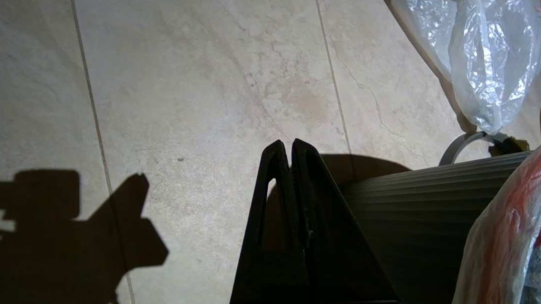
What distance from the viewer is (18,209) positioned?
0.931ft

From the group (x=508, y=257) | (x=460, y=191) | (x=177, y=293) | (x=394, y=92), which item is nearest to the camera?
(x=508, y=257)

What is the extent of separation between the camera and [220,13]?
1.306ft

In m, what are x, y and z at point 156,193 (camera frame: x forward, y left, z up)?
(0.337, 0.120, -0.043)

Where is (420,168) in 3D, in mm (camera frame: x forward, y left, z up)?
(495, -224, -24)

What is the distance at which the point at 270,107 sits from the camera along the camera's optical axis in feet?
1.339

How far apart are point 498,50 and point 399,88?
159mm

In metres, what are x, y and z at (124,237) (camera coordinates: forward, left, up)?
(0.317, 0.147, -0.085)

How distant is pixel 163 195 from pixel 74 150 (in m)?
0.095

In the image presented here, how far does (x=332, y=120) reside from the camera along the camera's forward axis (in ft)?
1.454

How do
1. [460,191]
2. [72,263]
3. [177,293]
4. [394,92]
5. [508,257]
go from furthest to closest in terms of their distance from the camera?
[394,92]
[177,293]
[72,263]
[460,191]
[508,257]

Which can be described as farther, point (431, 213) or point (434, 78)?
point (434, 78)

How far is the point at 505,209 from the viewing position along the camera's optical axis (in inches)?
6.75

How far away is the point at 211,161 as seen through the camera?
367 millimetres

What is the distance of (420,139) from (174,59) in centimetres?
37.3

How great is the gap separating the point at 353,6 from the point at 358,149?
21.1 cm

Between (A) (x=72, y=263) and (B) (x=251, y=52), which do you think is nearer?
(A) (x=72, y=263)

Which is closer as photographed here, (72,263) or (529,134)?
(72,263)

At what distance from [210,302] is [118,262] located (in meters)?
0.106

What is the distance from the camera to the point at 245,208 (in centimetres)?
37.6

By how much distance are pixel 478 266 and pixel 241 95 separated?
0.296 meters

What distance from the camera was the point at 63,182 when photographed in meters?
0.302

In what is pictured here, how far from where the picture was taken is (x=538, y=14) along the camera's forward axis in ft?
1.736
